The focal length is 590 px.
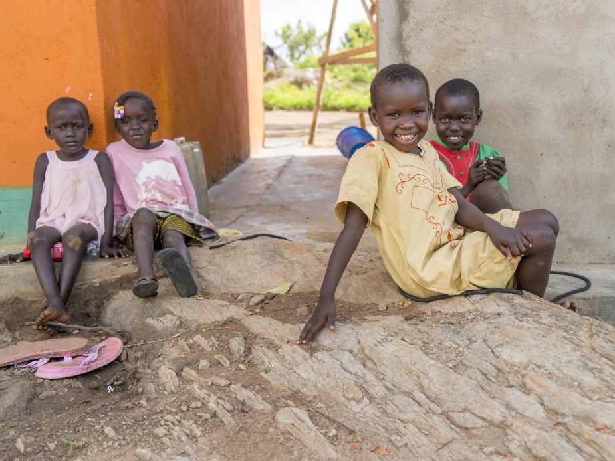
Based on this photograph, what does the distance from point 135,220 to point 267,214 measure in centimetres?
165

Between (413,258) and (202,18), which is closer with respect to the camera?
(413,258)

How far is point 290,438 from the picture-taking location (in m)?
1.78

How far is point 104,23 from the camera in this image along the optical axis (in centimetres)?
316

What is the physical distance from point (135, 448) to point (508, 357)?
1.22m

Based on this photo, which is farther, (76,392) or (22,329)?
(22,329)

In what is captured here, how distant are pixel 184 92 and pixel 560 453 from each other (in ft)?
13.1

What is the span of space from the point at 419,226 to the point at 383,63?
1150mm

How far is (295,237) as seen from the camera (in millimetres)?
3602

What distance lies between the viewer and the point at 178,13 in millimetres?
4646

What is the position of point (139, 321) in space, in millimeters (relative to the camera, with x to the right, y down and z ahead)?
(-757, 408, 2656)

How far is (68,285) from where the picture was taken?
8.95 feet

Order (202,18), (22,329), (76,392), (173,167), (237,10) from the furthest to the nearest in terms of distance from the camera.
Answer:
(237,10)
(202,18)
(173,167)
(22,329)
(76,392)

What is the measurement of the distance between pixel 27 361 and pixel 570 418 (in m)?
2.00

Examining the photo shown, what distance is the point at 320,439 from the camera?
175cm

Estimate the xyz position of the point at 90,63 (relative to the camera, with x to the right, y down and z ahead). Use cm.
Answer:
(-115, -89, 314)

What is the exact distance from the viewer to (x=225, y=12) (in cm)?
677

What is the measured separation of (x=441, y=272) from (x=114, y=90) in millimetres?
2061

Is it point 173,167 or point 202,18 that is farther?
point 202,18

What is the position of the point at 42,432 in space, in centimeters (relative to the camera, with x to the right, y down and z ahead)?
(-85, 65, 189)

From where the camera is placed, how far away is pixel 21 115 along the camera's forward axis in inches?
127

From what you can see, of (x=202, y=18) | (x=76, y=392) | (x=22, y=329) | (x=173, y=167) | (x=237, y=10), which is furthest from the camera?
(x=237, y=10)

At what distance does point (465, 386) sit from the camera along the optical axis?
1.87m
